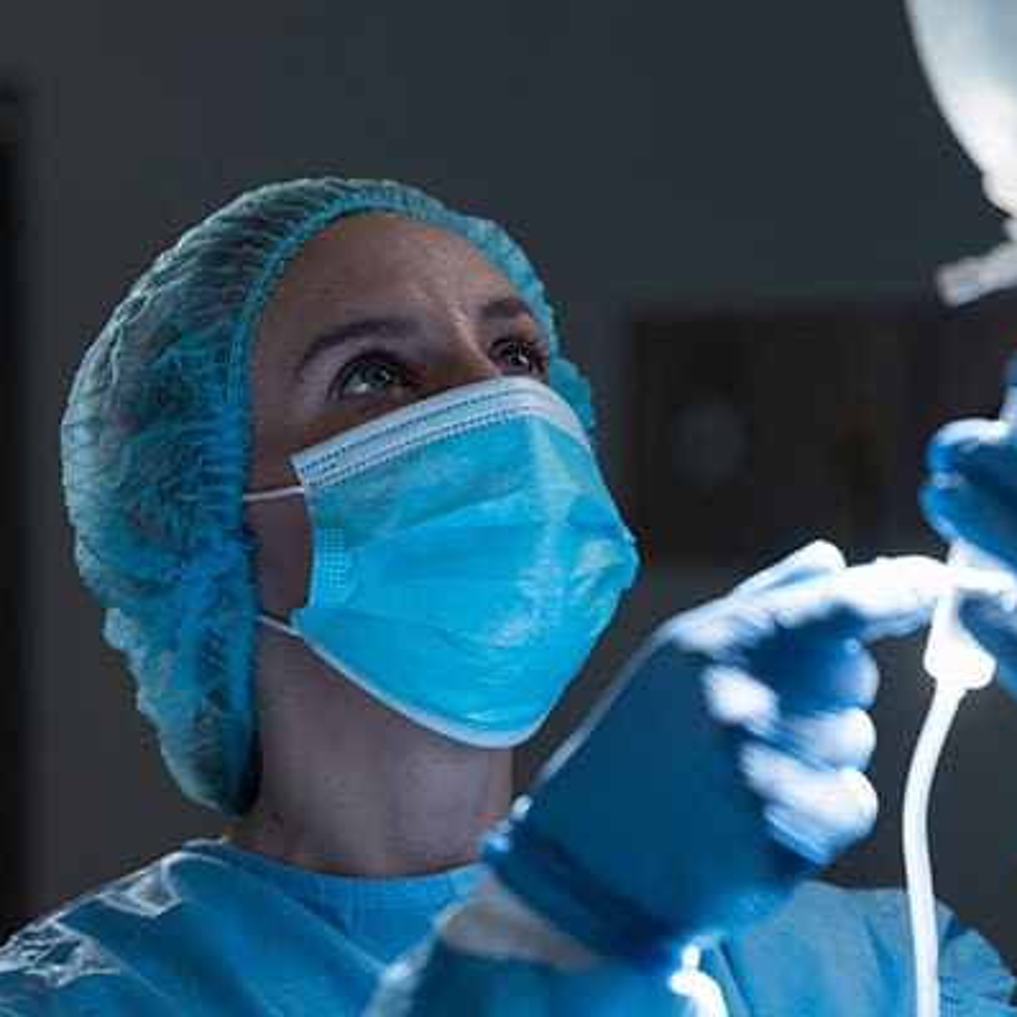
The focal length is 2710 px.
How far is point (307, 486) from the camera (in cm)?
100.8
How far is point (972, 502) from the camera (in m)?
0.821
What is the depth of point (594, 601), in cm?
102.6
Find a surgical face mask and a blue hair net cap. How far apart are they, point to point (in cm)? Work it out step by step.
Surgical face mask: pixel (461, 558), depth: about 100.2 cm
Blue hair net cap: pixel (203, 456), depth: about 102.6 cm
Difference in the image plane: about 10.6 cm
Depth difference = 102.6 - 100.2 = 2.4 cm
Straight-line distance = sqrt(difference in the image plane^2 + depth difference^2) = sqrt(10.6^2 + 2.4^2) = 10.9 cm
